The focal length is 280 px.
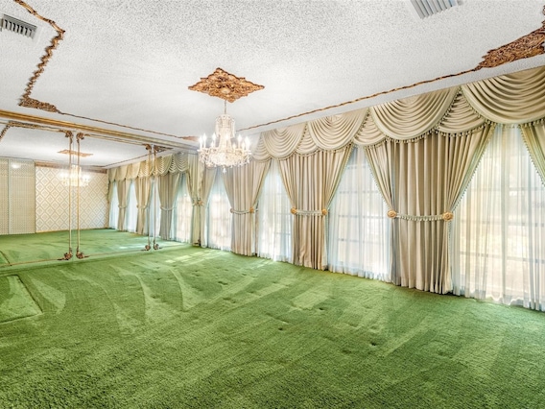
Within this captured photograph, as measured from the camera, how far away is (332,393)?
6.04 feet

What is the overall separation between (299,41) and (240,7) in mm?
701

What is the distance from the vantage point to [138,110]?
4.57 m

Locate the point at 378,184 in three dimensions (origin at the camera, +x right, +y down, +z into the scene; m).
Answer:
(1.61, -0.30, 4.43)

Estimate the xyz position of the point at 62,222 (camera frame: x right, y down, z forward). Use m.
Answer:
(-7.76, 0.66, 10.16)

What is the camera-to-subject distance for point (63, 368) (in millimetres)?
2000

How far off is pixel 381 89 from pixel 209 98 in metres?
2.34

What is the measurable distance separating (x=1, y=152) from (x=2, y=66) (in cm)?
691

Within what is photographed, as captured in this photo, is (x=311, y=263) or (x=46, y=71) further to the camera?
(x=311, y=263)

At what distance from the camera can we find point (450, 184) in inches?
150

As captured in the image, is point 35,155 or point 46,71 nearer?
point 46,71

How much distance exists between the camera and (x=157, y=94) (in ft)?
12.7

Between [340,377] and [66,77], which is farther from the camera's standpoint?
[66,77]

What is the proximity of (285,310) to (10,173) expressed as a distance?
10.7 meters

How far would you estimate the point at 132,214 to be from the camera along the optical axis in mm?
10206

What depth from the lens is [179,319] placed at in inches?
114

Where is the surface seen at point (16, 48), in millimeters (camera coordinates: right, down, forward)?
(-2496, -1520, 2659)

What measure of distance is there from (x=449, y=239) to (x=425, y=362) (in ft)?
6.89

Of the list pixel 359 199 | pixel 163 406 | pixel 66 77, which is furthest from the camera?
pixel 359 199

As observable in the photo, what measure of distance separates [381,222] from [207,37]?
11.4 feet

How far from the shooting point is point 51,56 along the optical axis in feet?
9.23

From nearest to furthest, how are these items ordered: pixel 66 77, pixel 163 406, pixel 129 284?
pixel 163 406 → pixel 66 77 → pixel 129 284

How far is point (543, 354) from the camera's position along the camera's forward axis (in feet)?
7.87
